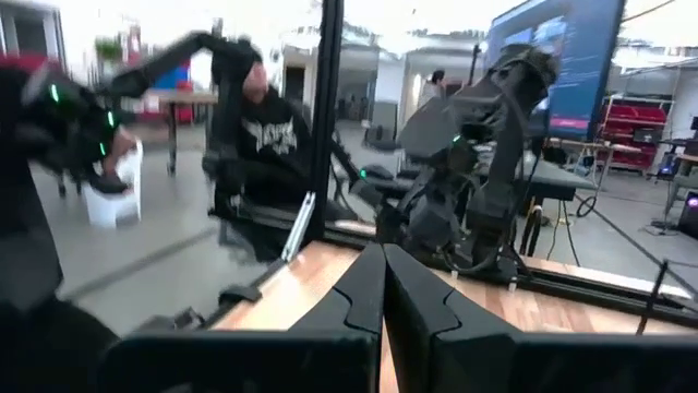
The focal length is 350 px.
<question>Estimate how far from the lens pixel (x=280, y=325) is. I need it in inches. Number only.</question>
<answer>19.8</answer>
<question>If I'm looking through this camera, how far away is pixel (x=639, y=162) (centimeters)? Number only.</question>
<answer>454.4</answer>
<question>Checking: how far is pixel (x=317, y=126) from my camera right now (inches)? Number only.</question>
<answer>28.9</answer>
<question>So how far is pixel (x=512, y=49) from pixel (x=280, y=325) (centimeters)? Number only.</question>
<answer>53.9</answer>
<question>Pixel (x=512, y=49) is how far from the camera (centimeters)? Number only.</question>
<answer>54.7</answer>
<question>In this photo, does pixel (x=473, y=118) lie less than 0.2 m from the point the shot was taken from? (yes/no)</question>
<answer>no</answer>
